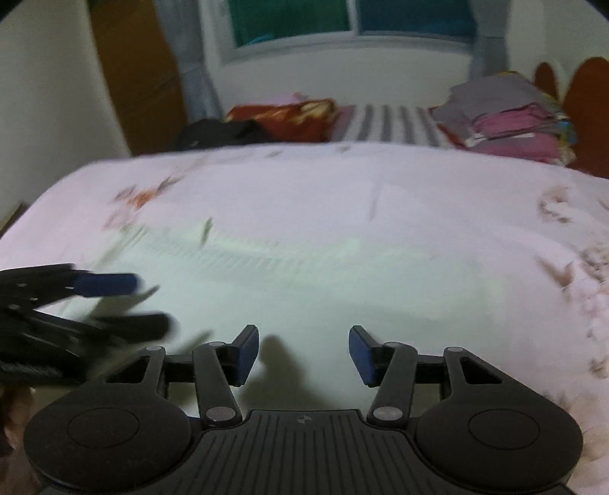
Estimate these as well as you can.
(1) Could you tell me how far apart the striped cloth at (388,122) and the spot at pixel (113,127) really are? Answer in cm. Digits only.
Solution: 235.0
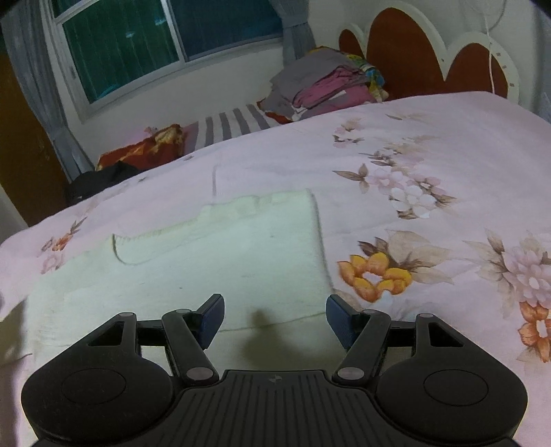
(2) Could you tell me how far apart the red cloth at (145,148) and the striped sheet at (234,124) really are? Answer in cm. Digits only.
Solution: 54.6
